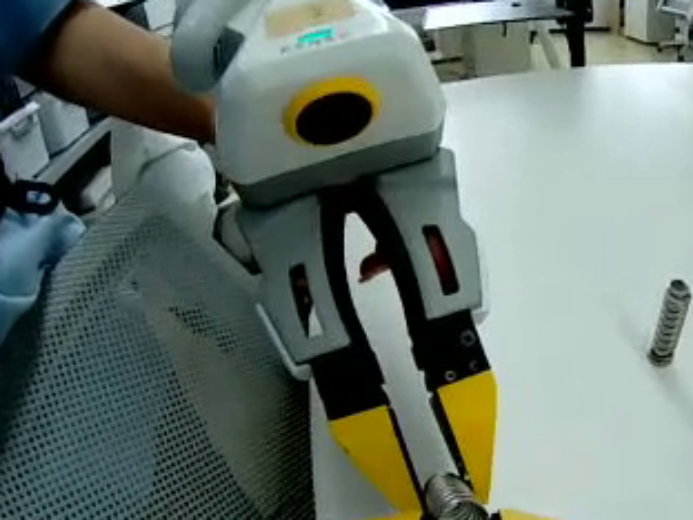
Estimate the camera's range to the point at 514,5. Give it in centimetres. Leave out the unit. 92.1
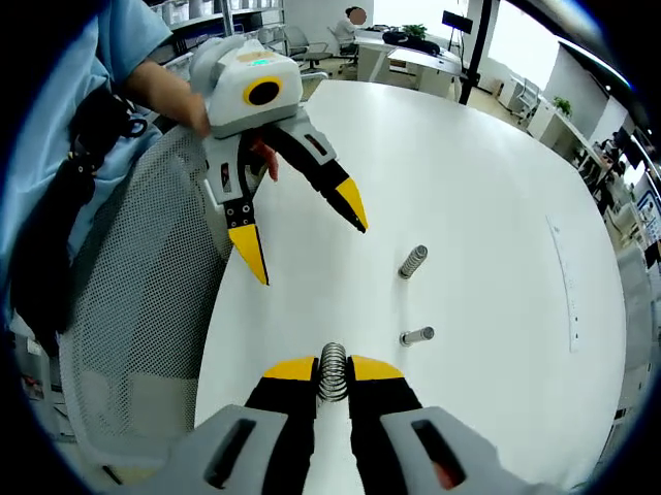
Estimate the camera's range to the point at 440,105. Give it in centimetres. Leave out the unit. 47.0
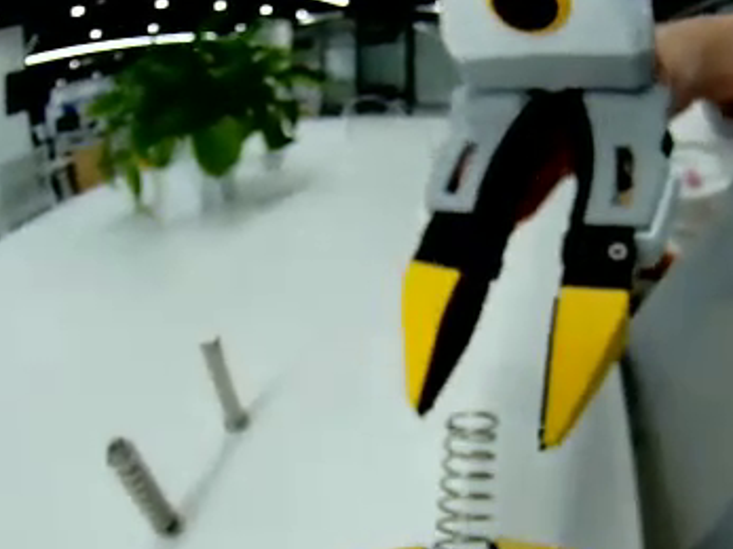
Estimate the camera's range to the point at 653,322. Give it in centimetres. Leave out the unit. 26.2
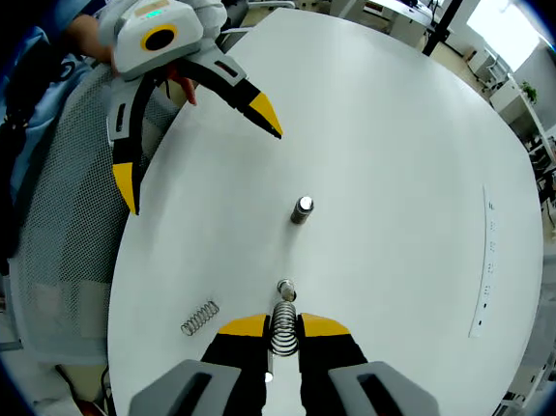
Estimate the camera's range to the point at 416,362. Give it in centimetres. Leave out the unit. 17.4
